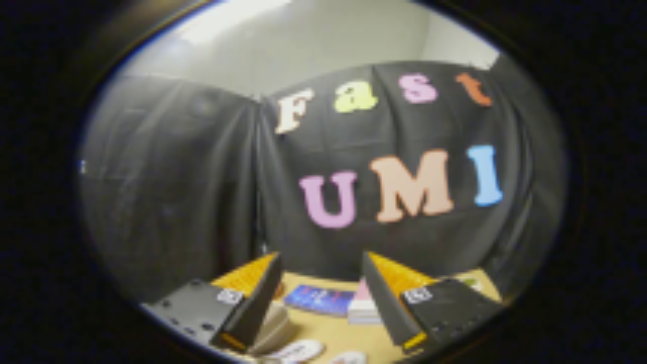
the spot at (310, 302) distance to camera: 47 centimeters
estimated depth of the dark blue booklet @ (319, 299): 49 centimeters
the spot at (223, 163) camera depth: 83 centimeters
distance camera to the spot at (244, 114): 101 centimeters
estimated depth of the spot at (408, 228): 68 centimeters
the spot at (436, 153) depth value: 64 centimeters
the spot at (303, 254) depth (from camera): 88 centimeters
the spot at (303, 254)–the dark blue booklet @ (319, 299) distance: 40 centimeters
